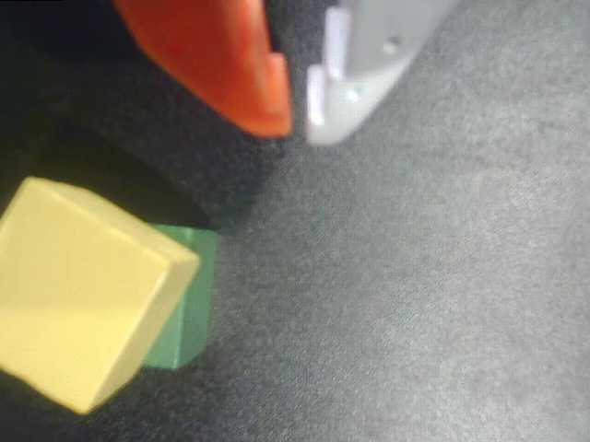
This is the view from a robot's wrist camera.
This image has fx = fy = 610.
Along the camera's viewing axis, pixel (231, 199) is 126mm out.
The camera is separated from pixel (154, 163) by 126mm.
From the look of it, pixel (536, 244) is 125mm from the camera.
The camera is separated from pixel (457, 97) by 129mm.
The estimated depth of pixel (561, 122) from the camera is 128mm.
The distance from pixel (536, 244) to pixel (561, 122) is 28mm.
The distance from the camera to pixel (388, 346) is 123mm.
